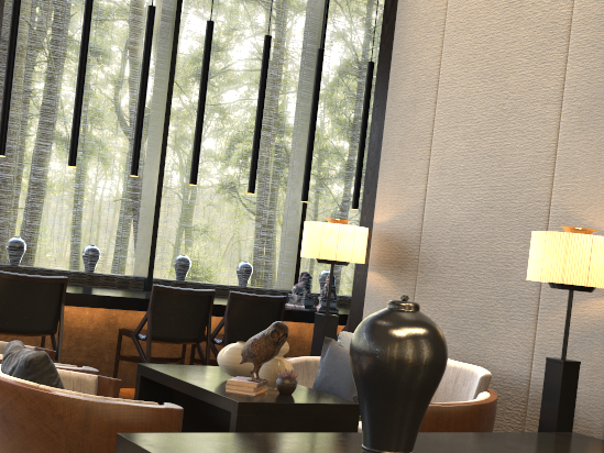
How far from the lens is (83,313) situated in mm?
7086

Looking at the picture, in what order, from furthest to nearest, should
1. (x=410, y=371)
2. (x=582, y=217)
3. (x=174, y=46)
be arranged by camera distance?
1. (x=174, y=46)
2. (x=582, y=217)
3. (x=410, y=371)

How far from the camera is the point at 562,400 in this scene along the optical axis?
3980mm

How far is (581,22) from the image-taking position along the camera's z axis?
456 cm

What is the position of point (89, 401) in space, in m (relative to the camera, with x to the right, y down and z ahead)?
(-0.67, 0.56, 3.09)

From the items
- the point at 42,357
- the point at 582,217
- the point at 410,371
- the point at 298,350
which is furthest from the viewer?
the point at 298,350

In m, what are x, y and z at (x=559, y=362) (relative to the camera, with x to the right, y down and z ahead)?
(1.07, 0.56, 3.99)

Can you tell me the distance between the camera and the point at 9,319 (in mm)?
6092

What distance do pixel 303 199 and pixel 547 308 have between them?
376 cm

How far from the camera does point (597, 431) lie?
4.17m

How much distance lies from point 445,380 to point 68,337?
3.37 meters

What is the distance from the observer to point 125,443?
9.15 feet

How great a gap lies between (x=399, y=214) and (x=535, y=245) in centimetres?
163

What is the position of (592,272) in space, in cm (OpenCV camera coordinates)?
(117, 18, 387)

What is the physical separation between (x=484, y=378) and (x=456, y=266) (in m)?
0.91

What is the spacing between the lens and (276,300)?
6.97 meters

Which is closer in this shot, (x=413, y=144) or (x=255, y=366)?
(x=255, y=366)

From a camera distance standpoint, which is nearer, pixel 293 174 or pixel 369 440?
pixel 369 440

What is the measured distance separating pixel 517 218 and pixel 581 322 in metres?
0.67

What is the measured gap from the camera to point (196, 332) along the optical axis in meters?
6.75

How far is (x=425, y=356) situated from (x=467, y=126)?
2490mm

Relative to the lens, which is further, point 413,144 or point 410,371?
point 413,144

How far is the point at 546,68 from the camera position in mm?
4721
